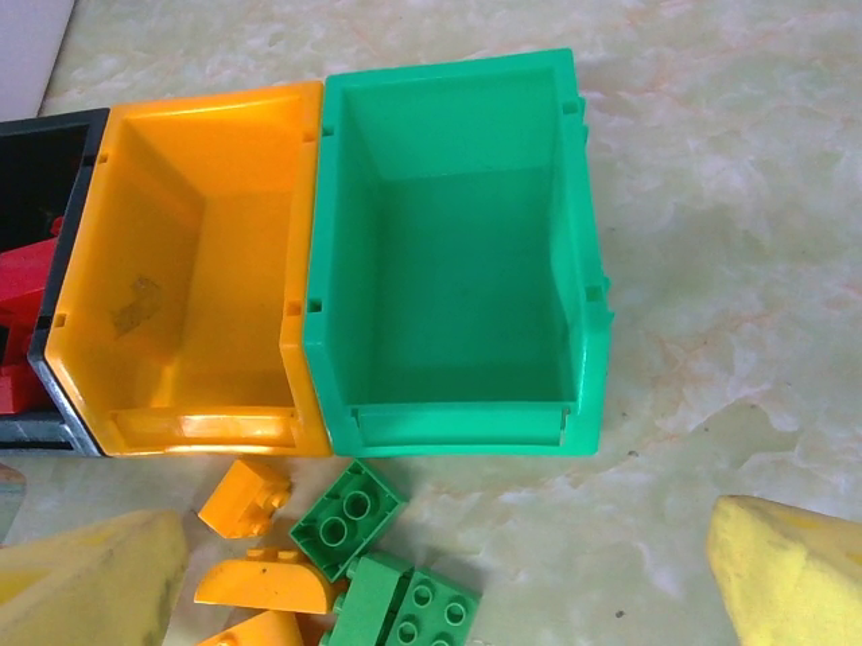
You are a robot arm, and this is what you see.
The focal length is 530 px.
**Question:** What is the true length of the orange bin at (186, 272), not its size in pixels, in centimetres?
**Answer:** About 18.0 cm.

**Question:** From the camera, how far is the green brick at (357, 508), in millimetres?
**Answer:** About 251 mm.

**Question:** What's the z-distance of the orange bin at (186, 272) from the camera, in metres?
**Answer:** About 0.320 m.

